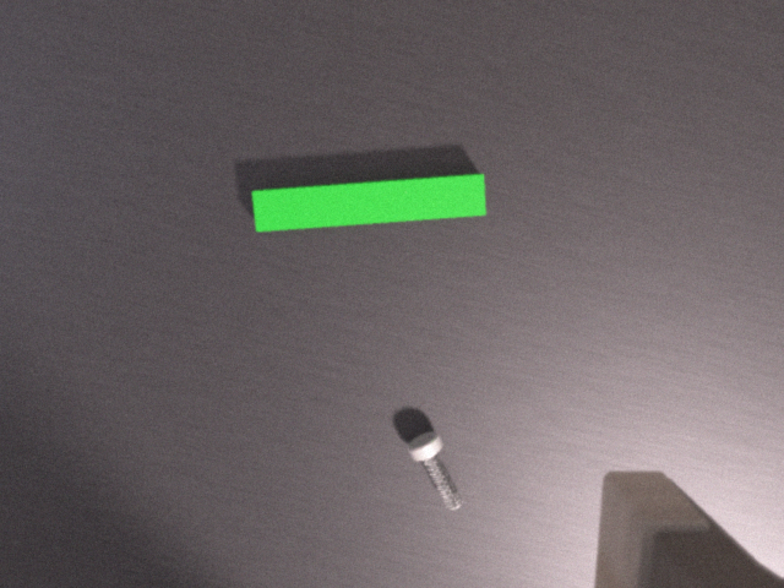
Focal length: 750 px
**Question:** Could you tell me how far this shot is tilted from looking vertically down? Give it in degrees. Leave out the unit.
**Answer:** 11

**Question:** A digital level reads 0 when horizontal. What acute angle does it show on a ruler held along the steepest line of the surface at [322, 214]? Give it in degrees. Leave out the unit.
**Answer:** 0

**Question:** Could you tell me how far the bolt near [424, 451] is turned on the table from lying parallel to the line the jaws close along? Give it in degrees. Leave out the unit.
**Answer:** 63

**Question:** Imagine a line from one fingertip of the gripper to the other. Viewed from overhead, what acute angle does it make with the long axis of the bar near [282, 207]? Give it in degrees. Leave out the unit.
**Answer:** 5

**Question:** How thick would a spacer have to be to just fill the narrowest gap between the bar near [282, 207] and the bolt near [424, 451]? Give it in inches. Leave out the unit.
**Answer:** 4

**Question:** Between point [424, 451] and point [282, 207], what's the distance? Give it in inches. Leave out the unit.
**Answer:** 5

